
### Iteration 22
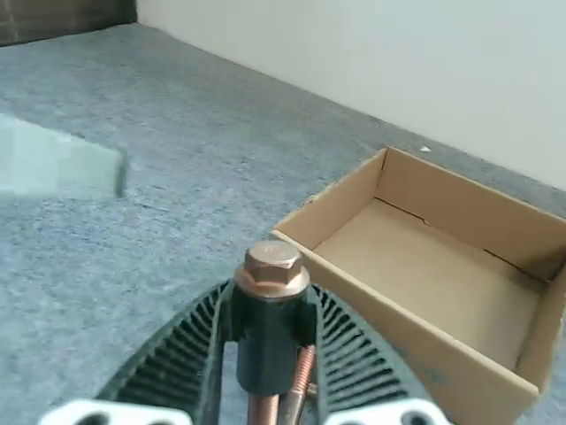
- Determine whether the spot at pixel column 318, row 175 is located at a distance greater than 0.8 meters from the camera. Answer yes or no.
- No
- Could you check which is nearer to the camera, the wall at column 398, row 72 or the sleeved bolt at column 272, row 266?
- The sleeved bolt
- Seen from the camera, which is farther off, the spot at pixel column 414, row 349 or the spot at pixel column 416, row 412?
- The spot at pixel column 414, row 349

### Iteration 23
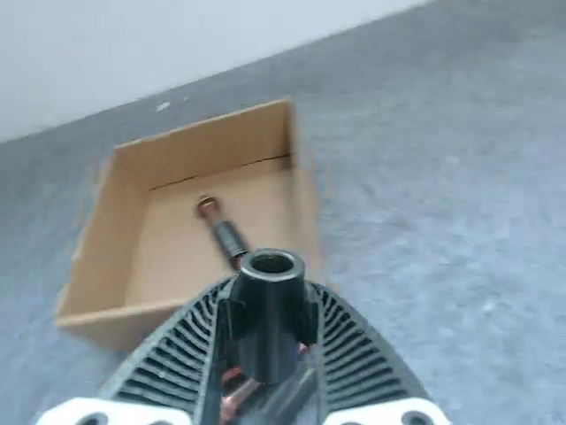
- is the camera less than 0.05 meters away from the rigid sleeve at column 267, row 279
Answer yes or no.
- No
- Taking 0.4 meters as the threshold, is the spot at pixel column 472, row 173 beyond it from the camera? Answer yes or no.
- No
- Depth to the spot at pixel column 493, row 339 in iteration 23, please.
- 0.208 meters
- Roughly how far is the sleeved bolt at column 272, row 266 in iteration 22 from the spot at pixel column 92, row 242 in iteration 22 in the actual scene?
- 0.226 meters

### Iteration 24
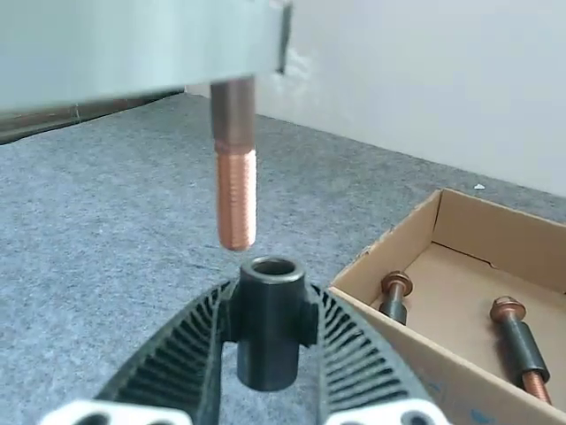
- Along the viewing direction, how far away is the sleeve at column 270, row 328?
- 0.112 meters
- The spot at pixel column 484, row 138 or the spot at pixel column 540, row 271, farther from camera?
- The spot at pixel column 484, row 138
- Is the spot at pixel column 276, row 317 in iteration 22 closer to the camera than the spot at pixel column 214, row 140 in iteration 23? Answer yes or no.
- Yes
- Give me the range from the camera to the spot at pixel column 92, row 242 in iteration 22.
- 0.288 meters
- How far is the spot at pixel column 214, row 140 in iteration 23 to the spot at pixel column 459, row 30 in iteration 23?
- 0.243 meters
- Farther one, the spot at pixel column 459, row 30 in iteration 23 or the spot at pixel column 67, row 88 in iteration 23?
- The spot at pixel column 67, row 88 in iteration 23
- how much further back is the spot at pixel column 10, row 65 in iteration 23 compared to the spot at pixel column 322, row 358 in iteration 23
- 0.325 meters
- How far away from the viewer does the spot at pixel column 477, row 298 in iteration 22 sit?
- 0.282 meters
